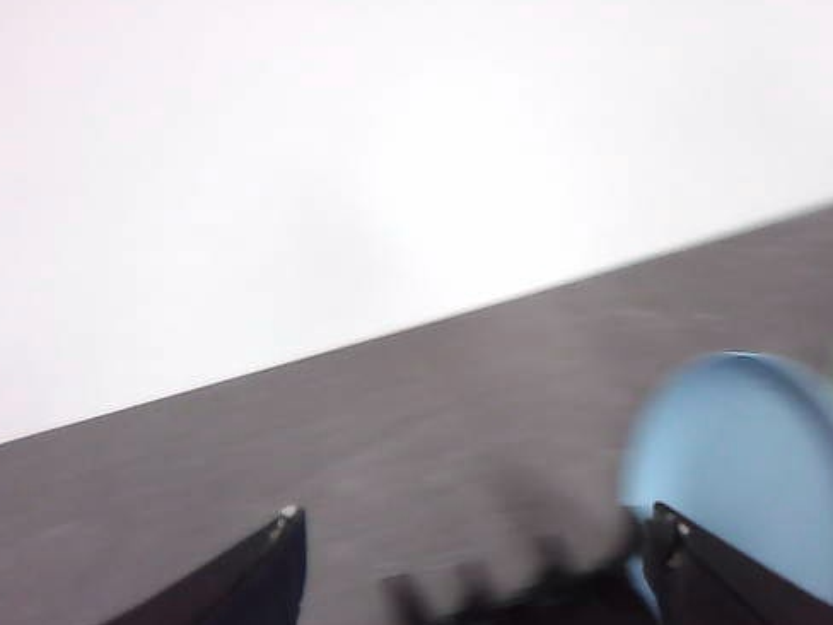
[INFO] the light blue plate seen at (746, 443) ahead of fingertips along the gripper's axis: 35.0 centimeters.
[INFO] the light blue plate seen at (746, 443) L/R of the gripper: Right.
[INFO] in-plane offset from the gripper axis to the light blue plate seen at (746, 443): Right 17.3 centimeters, down 14.6 centimeters.
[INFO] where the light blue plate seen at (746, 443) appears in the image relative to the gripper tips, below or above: Above.
